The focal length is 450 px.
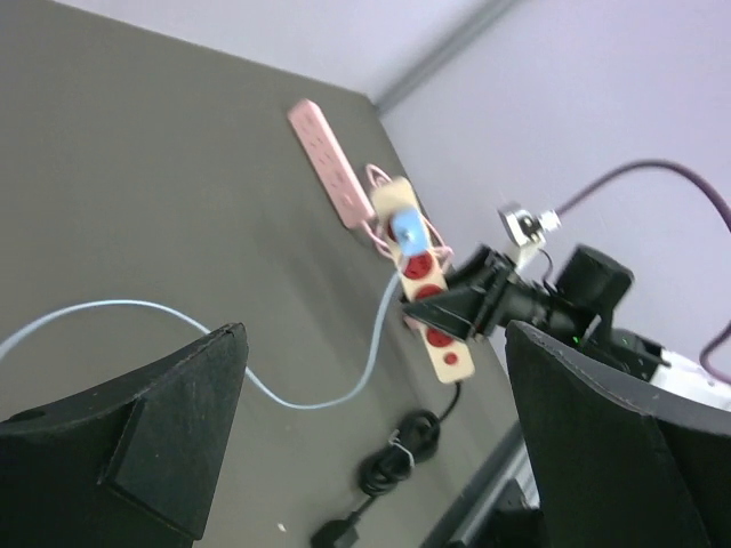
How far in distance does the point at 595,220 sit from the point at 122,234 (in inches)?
28.65

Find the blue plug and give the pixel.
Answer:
[410, 235]

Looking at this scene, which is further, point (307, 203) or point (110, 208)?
point (307, 203)

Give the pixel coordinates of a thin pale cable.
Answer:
(115,303)

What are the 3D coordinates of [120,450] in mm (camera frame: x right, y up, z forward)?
(-44, -31, 78)

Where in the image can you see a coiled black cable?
(400, 451)

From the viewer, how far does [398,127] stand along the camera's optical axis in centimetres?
96.8

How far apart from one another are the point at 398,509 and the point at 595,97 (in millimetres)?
714

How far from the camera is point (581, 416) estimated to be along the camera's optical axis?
93 millimetres

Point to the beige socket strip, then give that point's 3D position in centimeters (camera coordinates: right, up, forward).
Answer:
[448, 356], at (9.1, -9.7, 52.9)

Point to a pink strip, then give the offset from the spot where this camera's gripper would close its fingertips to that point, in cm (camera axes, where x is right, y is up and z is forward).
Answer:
[326,154], offset (-6.9, 19.9, 51.7)

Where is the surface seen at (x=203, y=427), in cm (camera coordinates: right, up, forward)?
(-4.3, -3.9, 11.4)

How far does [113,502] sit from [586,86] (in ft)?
2.867

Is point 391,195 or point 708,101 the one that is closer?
point 391,195

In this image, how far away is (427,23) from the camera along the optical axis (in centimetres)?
79.4

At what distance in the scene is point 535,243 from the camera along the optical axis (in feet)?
1.595

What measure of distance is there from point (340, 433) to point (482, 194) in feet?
1.879

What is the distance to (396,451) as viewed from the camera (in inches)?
20.81

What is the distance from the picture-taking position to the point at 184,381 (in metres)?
0.103

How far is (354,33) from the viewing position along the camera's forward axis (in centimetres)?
73.6

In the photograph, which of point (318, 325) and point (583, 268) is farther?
point (318, 325)

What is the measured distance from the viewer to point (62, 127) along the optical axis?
41.2 cm
